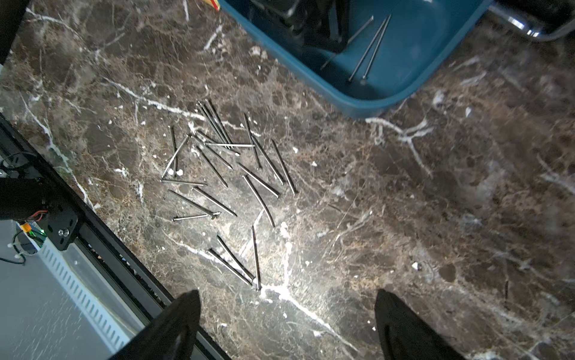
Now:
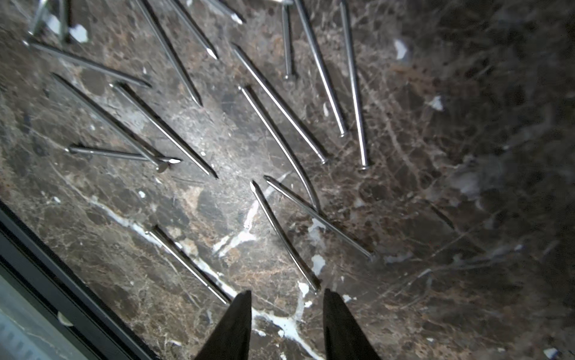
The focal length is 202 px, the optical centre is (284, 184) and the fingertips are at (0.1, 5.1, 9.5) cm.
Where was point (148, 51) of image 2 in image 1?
[206, 172]
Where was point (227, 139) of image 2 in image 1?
[239, 198]
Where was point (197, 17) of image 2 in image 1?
[223, 156]
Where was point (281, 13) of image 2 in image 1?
[252, 148]
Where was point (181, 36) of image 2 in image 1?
[218, 164]
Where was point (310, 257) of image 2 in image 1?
[284, 244]
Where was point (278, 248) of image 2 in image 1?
[269, 243]
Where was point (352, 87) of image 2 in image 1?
[282, 165]
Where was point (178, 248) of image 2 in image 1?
[222, 258]
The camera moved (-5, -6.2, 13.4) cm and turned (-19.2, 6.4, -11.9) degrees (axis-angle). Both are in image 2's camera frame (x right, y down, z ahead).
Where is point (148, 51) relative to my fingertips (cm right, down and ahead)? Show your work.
Match in image 1: (206, 172)
Lens distortion: small
Without the rotation = (206, 172) rotated by (19.2, -6.4, 11.9) degrees = (182, 76)
Disparity in x = 182 − 148 = 34 px
Pixels from centre = 182 − 284 = -102 px
Depth = (focal length × move right − pixels from centre × move ahead) / disparity = (202 × (-5) − (-102) × 13.4) / 34 = (-1010 − (-1366.8)) / 34 = 356.8 / 34 = 10.5 cm
Right of the camera ≈ -7.1 cm
Down from the camera ≈ -6.4 cm
From the fingertips = (right, down, depth) − fingertips = (-7.1, -6.4, 10.5) − (0.1, 5.1, 9.5) = (-7.2, -11.5, 1.0) cm
Between the fingers? no
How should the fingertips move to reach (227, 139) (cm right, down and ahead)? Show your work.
Match in image 1: (239, 198)
Lens distortion: small, but non-square pixels can throw off triangulation
Depth by eye ≈ 11.4 cm
Right of the camera ≈ -3.3 cm
Down from the camera ≈ -2.4 cm
From the fingertips = (right, down, depth) − fingertips = (-3.3, -2.4, 11.4) − (0.1, 5.1, 9.5) = (-3.4, -7.5, 1.9) cm
Between the fingers? no
